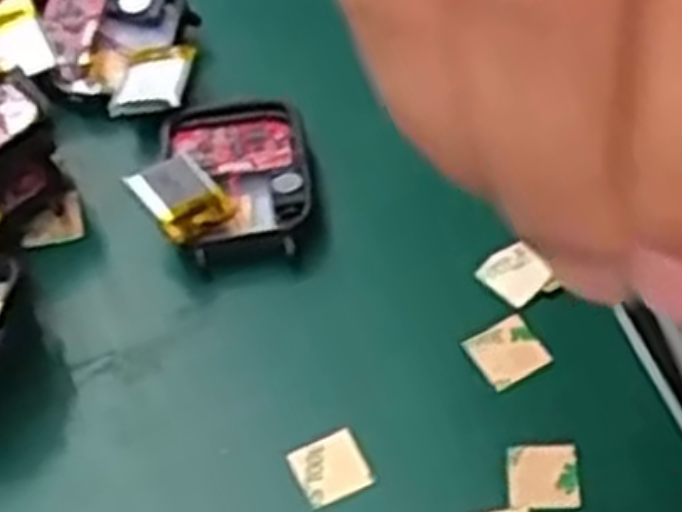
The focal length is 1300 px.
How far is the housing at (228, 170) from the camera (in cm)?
32.6
